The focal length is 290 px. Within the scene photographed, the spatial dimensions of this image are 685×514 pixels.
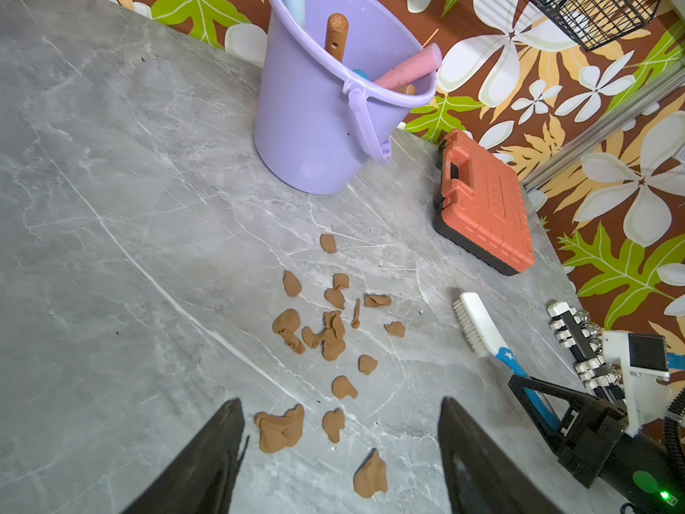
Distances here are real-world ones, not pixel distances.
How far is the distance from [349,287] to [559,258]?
27.18 inches

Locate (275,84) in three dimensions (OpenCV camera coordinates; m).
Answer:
(-0.072, -0.173, 0.306)

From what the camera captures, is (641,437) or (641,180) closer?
(641,437)

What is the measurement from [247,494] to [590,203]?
0.904 m

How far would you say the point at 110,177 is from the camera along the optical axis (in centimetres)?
29.4

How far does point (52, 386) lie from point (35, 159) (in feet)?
0.664

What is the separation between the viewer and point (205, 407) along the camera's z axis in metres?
0.245

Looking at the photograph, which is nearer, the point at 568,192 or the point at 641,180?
the point at 641,180

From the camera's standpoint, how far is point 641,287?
0.613m

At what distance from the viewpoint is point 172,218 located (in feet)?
0.998

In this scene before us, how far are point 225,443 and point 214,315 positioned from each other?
0.219 meters

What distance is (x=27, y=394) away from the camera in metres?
0.200

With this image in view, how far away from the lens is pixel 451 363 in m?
0.391

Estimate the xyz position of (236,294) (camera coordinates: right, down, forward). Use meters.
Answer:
(-0.111, 0.037, 0.299)

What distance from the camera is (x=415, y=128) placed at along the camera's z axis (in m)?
0.674

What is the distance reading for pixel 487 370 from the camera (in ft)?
1.369

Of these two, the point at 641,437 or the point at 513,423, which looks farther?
the point at 513,423

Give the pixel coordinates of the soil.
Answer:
[331,329]
